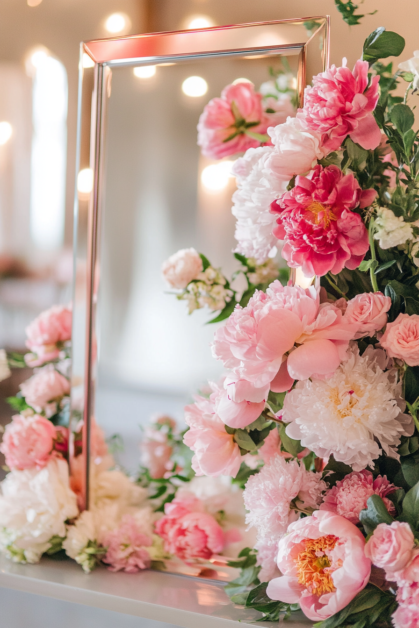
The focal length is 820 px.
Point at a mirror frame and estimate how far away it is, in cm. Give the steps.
Location: (95, 159)
Endpoints: (84, 505), (201, 31)
Apparent span = √((201 - 84)² + (505 - 31)²) = 488 px
Real span ≈ 66.8 cm
Distance = focal length × real span / apparent span = 820 × 66.8 / 488 = 112.2 cm
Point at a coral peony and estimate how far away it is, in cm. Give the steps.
Location: (322, 222)
Endpoints: (317, 274), (329, 166)
Apparent span = √((329 - 317)² + (274 - 166)²) = 109 px
Real span ≈ 11.2 cm
Distance = focal length × real span / apparent span = 820 × 11.2 / 109 = 84.3 cm
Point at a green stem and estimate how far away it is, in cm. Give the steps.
Location: (372, 255)
Endpoints: (371, 218), (374, 291)
Apparent span = √((374 - 371)² + (291 - 218)²) = 73 px
Real span ≈ 7.7 cm
Distance = focal length × real span / apparent span = 820 × 7.7 / 73 = 86.5 cm
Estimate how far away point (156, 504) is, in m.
1.137
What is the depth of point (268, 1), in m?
1.076
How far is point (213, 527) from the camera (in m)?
1.078
